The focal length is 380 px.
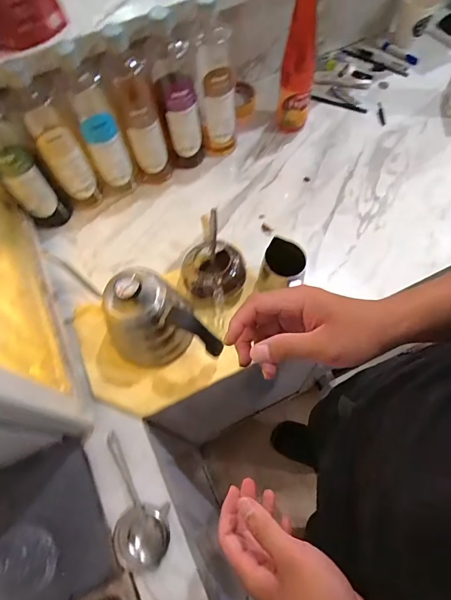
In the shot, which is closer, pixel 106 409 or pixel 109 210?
pixel 106 409

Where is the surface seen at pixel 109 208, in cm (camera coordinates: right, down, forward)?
(-21.8, -17.1, 71.9)

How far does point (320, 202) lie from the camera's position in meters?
0.699

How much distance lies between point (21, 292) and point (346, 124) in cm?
65.9

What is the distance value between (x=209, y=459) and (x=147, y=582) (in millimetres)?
769

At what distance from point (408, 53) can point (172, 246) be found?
25.84 inches

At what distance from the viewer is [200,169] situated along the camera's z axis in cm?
74.7

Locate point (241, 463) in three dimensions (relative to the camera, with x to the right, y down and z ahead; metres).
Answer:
(0.053, 0.535, 1.254)

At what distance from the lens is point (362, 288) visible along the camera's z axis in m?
0.653

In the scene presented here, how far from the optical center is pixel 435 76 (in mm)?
800

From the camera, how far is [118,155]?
0.651 m

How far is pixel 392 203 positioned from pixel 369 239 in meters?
0.085

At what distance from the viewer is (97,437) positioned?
0.561 m

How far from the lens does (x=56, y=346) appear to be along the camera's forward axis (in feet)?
1.804

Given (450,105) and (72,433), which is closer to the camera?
(72,433)

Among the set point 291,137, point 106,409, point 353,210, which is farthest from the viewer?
point 291,137

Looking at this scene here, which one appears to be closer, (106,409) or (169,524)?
(169,524)

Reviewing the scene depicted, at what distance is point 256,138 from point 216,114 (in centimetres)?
10.1

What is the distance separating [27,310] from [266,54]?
63.8 centimetres

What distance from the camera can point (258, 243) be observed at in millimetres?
678

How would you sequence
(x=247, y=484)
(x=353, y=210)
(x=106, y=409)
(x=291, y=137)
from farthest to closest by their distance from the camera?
1. (x=291, y=137)
2. (x=353, y=210)
3. (x=106, y=409)
4. (x=247, y=484)

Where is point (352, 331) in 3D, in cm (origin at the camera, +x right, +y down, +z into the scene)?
(10.4, 2.6, 31.6)

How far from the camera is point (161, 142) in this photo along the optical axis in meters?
0.658
